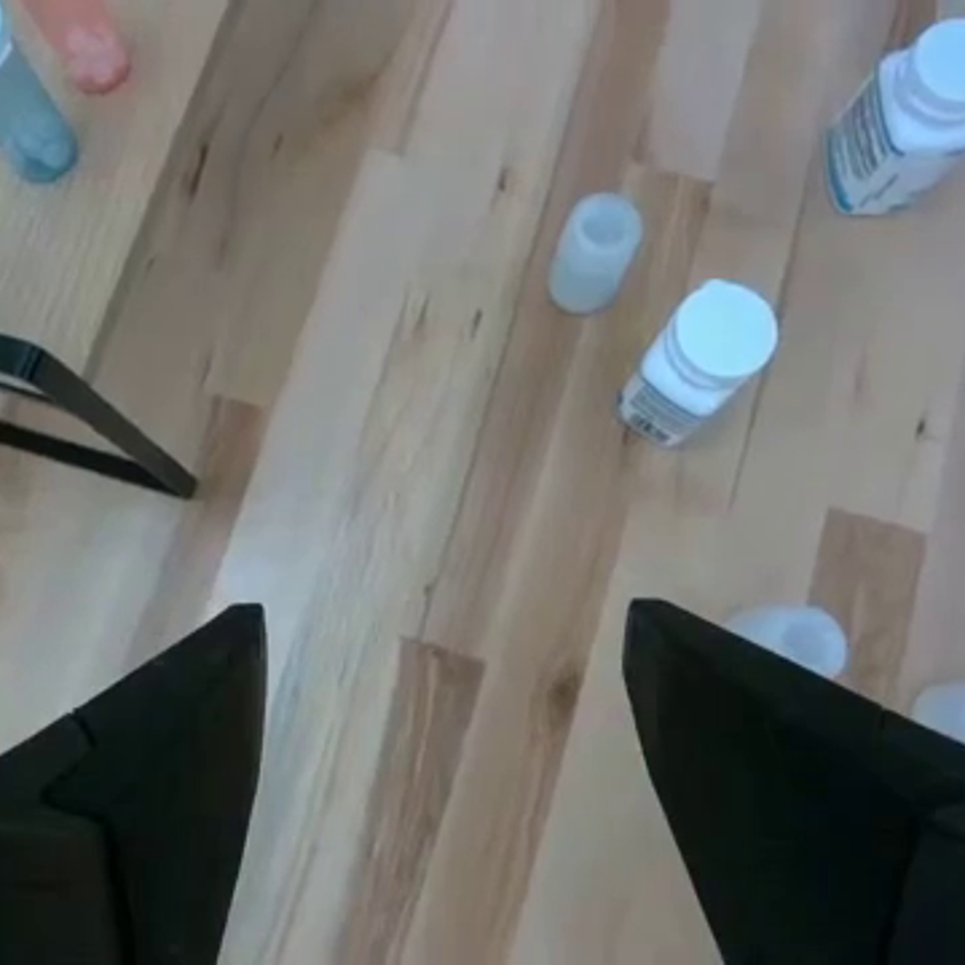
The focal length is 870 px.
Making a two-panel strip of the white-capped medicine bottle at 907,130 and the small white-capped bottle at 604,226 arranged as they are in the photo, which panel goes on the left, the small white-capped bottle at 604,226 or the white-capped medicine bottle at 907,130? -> the small white-capped bottle
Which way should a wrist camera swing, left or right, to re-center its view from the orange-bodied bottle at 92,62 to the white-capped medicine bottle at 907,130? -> right
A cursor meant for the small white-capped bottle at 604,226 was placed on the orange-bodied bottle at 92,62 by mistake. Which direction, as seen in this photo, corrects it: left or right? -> right
